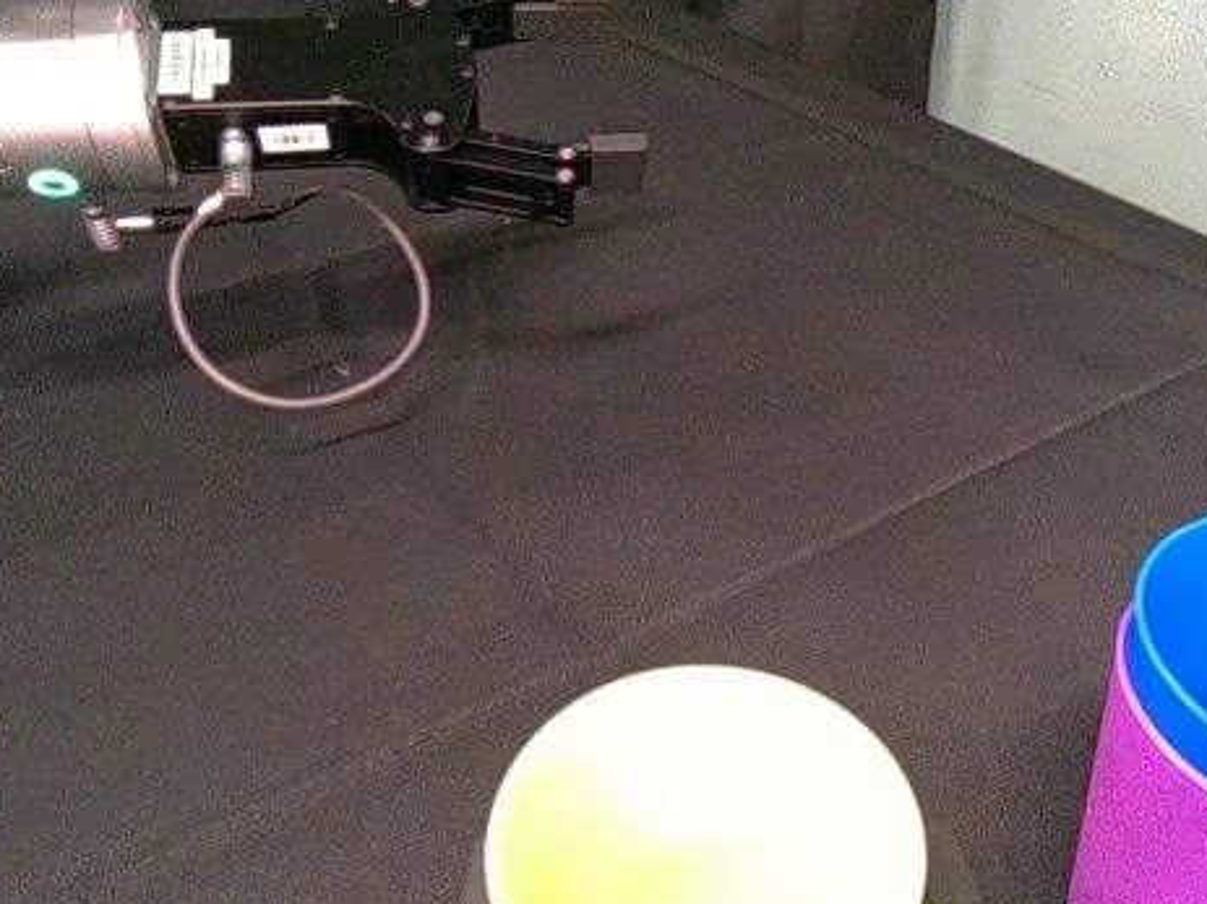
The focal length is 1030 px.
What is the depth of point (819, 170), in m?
0.518
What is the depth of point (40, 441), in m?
0.374
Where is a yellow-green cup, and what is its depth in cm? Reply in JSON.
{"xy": [705, 858], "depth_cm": 18.2}
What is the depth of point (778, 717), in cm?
16.9
